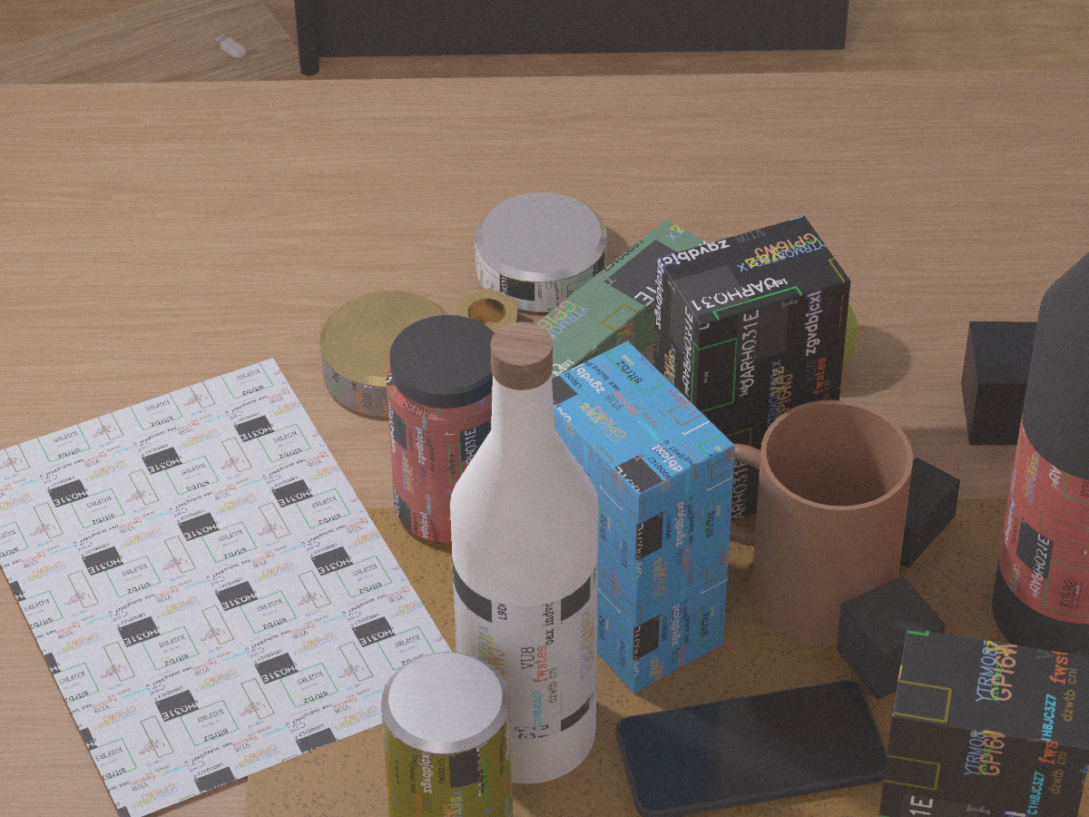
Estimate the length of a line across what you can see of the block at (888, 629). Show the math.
Actual size ~ 5.7 cm
Opposite edges: (848, 665), (923, 600)
Size in the image = sqrt((923 - 848)**2 + (665 - 600)**2) = 99 px
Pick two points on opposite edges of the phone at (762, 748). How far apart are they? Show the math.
Actual size ~ 14.3 cm
Opposite edges: (625, 771), (878, 729)
Size in the image = sqrt((878 - 625)**2 + (771 - 729)**2) = 256 px
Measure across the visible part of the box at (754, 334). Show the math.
Actual size ~ 11.0 cm
Opposite edges: (727, 237), (778, 415)
Size in the image = sqrt((778 - 727)**2 + (415 - 237)**2) = 185 px
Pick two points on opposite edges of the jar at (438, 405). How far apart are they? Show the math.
Actual size ~ 13.9 cm
Opposite edges: (434, 541), (441, 315)
Size in the image = sqrt((441 - 434)**2 + (541 - 315)**2) = 226 px
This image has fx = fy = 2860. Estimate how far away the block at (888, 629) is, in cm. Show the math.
Distance from the camera = focal length * actual size / size in the image = 2860 * 5.7 / 99 = 164.7 cm
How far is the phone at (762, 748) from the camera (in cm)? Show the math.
Distance from the camera = focal length * actual size / size in the image = 2860 * 14.3 / 256 = 159.8 cm
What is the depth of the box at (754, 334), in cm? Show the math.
Distance from the camera = focal length * actual size / size in the image = 2860 * 11.0 / 185 = 170.1 cm
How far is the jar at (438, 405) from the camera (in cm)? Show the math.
Distance from the camera = focal length * actual size / size in the image = 2860 * 13.9 / 226 = 175.9 cm
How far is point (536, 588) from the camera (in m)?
1.455
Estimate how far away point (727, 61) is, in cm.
314.1
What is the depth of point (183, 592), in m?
1.669
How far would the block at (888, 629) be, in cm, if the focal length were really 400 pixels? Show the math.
Distance from the camera = focal length * actual size / size in the image = 400 * 5.7 / 99 = 23.0 cm
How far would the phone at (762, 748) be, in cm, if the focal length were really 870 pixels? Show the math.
Distance from the camera = focal length * actual size / size in the image = 870 * 14.3 / 256 = 48.6 cm
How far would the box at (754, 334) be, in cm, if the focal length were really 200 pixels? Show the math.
Distance from the camera = focal length * actual size / size in the image = 200 * 11.0 / 185 = 11.9 cm
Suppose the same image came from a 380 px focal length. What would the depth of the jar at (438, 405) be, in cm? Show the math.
Distance from the camera = focal length * actual size / size in the image = 380 * 13.9 / 226 = 23.4 cm
